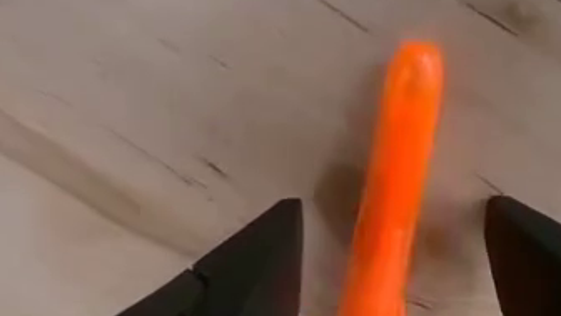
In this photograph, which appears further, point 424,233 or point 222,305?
point 424,233

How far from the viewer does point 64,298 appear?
0.14 meters

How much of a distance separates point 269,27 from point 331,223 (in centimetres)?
4.3

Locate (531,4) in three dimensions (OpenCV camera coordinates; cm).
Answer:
(4.5, -2.7, 9.0)

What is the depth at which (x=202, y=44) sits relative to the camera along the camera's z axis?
108mm

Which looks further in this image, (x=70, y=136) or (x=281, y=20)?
(x=70, y=136)

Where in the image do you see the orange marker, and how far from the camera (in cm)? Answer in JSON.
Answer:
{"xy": [388, 226], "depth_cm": 10.3}

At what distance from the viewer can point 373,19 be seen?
9.8 centimetres

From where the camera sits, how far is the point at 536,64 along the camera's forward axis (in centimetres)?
9.4

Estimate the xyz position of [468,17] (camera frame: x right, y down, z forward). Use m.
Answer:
(0.034, -0.025, 0.094)

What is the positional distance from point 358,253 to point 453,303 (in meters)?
0.03

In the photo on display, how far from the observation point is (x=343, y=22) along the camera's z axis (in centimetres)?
9.9

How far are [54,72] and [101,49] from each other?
0.040 feet

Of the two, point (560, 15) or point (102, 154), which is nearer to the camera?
point (560, 15)

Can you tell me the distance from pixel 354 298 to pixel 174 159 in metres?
0.05

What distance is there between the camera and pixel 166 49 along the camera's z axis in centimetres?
11.0

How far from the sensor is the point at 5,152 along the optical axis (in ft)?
0.42

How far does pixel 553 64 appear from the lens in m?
0.09
